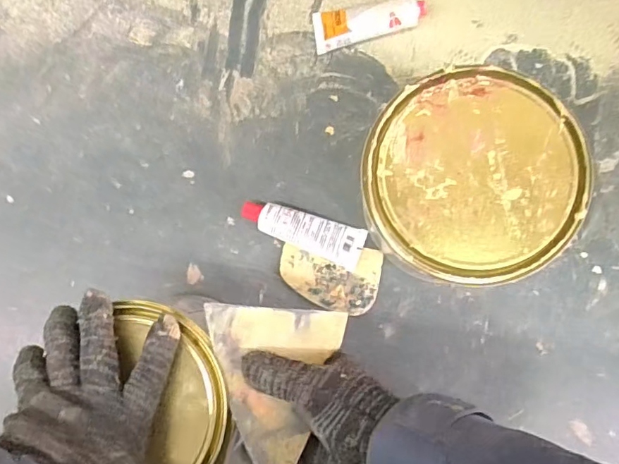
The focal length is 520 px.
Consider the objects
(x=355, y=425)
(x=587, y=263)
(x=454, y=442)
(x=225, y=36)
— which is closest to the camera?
(x=454, y=442)

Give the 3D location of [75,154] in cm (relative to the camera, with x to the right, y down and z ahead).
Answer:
(-25.2, -8.3, 55.8)

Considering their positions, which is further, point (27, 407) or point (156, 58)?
point (156, 58)

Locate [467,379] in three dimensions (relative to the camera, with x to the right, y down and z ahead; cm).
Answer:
(15.0, 14.1, 49.6)

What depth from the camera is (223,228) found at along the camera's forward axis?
53.5 centimetres

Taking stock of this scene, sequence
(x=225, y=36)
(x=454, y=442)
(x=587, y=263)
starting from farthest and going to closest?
1. (x=225, y=36)
2. (x=587, y=263)
3. (x=454, y=442)

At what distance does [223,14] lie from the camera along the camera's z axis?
1.821ft

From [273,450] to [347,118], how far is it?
320 millimetres

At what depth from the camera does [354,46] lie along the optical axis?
535 mm

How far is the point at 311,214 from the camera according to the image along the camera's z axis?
512 millimetres

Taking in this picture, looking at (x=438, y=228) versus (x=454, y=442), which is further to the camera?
(x=438, y=228)

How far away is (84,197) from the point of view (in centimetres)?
55.5

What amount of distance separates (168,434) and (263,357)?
3.48 inches

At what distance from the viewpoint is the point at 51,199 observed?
55.9cm

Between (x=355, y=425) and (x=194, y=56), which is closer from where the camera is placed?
(x=355, y=425)

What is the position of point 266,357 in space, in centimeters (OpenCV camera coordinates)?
(-3.2, 9.4, 38.9)

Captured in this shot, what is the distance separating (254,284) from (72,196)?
22.0 centimetres

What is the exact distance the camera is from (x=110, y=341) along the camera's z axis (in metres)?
0.38

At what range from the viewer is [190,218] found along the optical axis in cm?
53.8

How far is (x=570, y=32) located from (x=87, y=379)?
53.4 centimetres

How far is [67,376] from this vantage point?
14.36 inches

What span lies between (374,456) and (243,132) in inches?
13.31

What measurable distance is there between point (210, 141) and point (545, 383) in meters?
0.41
